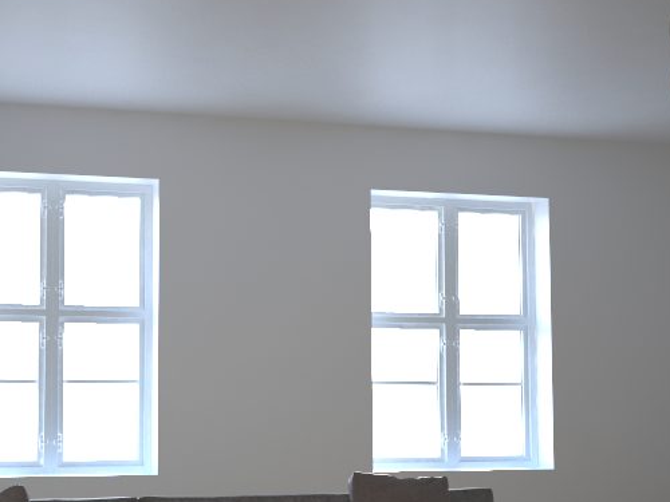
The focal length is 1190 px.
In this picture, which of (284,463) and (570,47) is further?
(284,463)

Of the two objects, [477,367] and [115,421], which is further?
[477,367]

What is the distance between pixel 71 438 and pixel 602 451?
3326 mm

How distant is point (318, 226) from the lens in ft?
23.5

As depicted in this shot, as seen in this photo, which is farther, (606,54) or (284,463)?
(284,463)

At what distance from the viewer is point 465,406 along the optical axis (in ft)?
25.0

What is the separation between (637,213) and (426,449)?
2.06m

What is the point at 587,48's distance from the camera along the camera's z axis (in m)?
5.88

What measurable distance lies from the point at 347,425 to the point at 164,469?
1.14m

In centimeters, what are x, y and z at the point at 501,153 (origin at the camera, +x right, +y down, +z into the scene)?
(104, -61, 764)

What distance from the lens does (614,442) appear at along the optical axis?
765 cm

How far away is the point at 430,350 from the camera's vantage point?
24.9 feet

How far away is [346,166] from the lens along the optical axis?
23.9 ft

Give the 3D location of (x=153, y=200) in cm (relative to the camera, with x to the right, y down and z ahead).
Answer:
(-108, -30, 703)

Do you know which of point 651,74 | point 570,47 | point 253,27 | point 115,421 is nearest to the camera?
point 253,27

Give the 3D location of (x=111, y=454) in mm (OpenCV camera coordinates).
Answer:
(-1306, 1193, 6837)

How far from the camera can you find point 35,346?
267 inches

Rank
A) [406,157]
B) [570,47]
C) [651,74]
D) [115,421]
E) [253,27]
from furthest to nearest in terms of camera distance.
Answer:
[406,157] → [115,421] → [651,74] → [570,47] → [253,27]

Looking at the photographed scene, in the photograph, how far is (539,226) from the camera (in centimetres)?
780

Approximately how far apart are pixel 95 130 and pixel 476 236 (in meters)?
2.56

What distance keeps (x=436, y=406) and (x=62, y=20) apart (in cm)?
356

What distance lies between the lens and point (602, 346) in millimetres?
7703

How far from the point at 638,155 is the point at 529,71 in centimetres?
200
